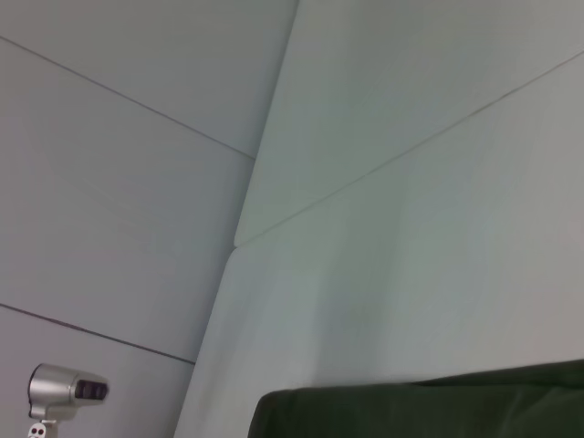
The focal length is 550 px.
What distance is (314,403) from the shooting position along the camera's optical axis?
1.629 ft

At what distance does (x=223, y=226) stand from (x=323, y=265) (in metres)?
0.41

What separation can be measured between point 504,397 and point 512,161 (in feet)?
0.56

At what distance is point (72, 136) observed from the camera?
0.90m

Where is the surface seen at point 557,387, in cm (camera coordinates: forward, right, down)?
(29.6, 13.8, 8.8)

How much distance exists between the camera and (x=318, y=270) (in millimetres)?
613

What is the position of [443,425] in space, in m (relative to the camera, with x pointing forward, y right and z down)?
(0.357, 0.094, 0.131)

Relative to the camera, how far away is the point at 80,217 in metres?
0.87

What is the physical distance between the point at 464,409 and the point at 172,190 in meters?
0.71

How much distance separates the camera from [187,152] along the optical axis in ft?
3.22

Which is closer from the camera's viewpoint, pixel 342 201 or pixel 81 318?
pixel 342 201

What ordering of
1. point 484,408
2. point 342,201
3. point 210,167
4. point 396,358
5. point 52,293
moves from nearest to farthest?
point 484,408 < point 396,358 < point 342,201 < point 52,293 < point 210,167

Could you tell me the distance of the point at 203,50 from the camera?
1037 mm

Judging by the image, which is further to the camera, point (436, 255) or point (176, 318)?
point (176, 318)

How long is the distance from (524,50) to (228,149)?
0.66 meters

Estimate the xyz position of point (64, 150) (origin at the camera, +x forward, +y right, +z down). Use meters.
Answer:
(0.884, -0.370, -0.113)

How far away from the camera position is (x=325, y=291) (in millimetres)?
580

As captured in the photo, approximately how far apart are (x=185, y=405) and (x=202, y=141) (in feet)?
1.48

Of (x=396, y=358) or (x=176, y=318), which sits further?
(x=176, y=318)

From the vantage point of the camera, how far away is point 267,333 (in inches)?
26.59

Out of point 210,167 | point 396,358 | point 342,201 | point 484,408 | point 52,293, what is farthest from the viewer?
point 210,167

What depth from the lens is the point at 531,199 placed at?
14.62 inches

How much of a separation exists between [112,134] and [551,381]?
0.80 m
